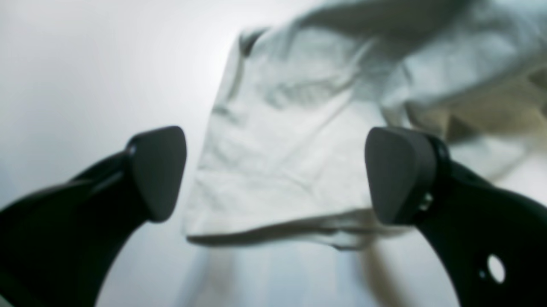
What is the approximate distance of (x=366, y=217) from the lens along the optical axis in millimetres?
174

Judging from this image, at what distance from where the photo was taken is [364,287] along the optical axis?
0.554 ft

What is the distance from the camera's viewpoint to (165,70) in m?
0.201

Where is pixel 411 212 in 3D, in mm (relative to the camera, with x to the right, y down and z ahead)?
(40, 17, 69)

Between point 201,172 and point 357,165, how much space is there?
0.123m

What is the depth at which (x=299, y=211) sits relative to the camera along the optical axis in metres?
0.178

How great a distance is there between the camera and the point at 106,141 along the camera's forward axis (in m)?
0.193

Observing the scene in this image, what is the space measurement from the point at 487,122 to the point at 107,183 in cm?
23.6

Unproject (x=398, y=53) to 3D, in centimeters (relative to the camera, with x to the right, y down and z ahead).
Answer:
(9.3, -7.9, 17.9)

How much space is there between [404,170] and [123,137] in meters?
0.209

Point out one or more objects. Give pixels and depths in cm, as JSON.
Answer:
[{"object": "t-shirt", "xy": [291, 128], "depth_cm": 18.8}]

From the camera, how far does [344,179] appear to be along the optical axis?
0.179 meters

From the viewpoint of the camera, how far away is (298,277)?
6.75 inches

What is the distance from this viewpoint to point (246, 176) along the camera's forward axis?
0.184 meters

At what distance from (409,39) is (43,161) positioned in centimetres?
31.3
